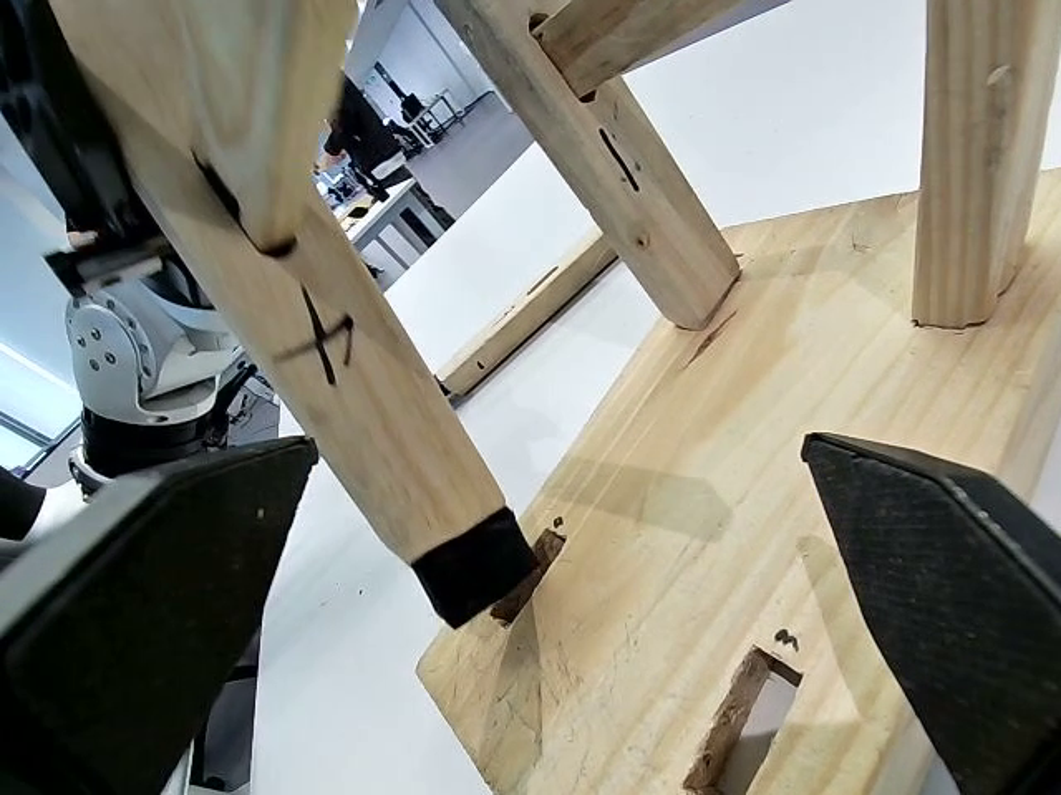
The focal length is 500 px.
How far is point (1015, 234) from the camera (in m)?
0.125
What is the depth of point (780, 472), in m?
0.143
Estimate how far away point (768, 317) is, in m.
0.185
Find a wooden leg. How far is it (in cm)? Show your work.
Location: (602, 141)
Endpoints: (561, 170), (642, 112)
Span in pixels = sqrt((642 - 561)**2 + (170 - 112)**2) = 100 px
Physical span ~ 3.8 cm
Depth = focal length * physical span / span in pixels = 500 * 3.8 / 100 = 19.0 cm
